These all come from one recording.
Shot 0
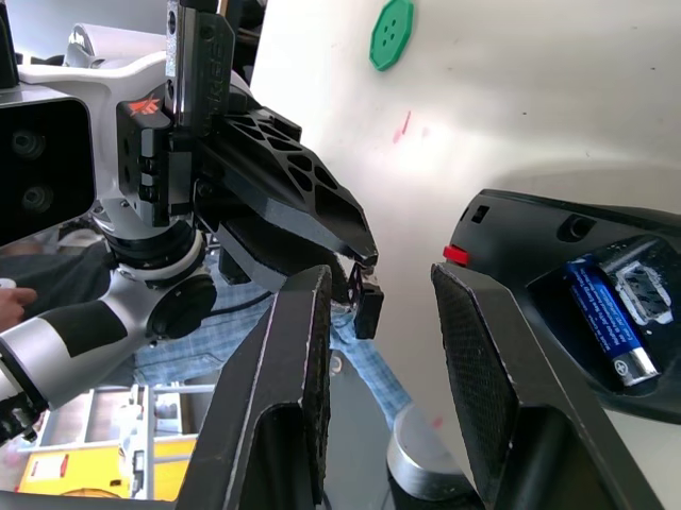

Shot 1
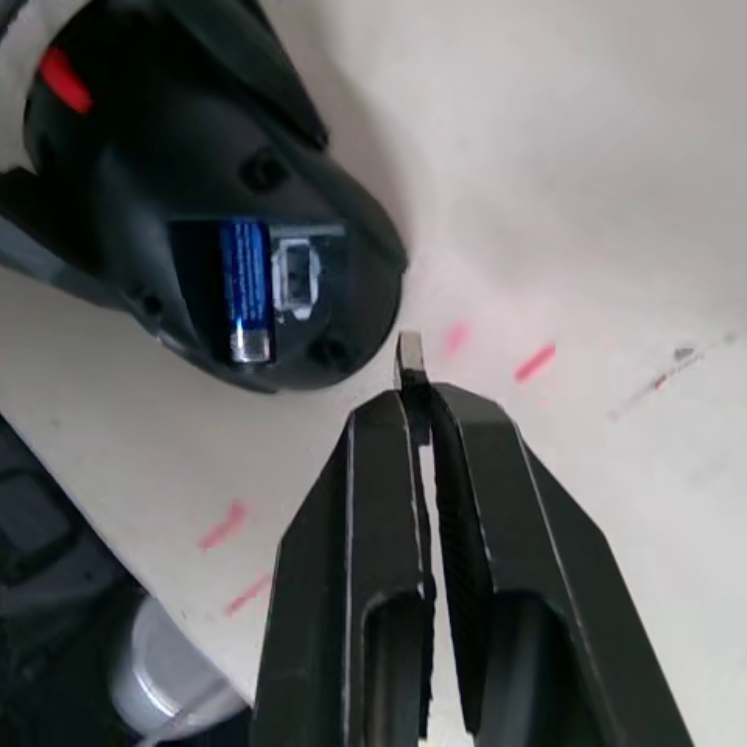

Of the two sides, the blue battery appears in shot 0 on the right.
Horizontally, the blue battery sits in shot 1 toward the left.
